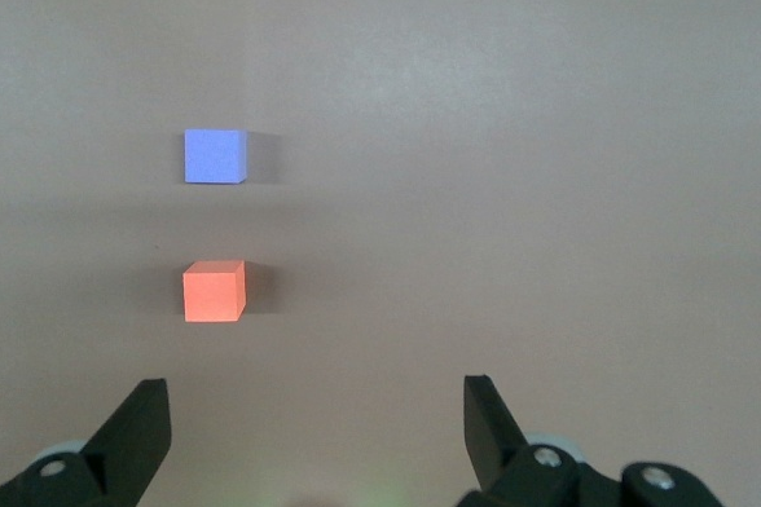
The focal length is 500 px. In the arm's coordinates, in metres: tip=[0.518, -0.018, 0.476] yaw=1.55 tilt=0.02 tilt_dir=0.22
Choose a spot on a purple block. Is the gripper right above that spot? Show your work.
Purple block: at (215, 157)
Spot straight below the gripper: (336, 199)
Offset right in the picture ≈ -0.136 m
Offset up in the picture ≈ 0.058 m
Picture right, in the arm's axes = (cos(yaw), sin(yaw)) = (cos(1.55), sin(1.55)) = (0.021, 1.000)
Picture up, in the arm's axes = (-sin(yaw), cos(yaw)) = (-1.000, 0.021)
Move = offset right × picture right + offset up × picture up = -0.136 × (0.021, 1.000) + 0.058 × (-1.000, 0.021) = (-0.061, -0.135) m
Goal = tip + move = (0.518, -0.018) + (-0.061, -0.135) = (0.457, -0.153) m
Distance to move = √((-0.061)² + (-0.135)²) = 0.148 m
Lined up (within 0.02 m)? 0.148 ≥ 0.02, so no
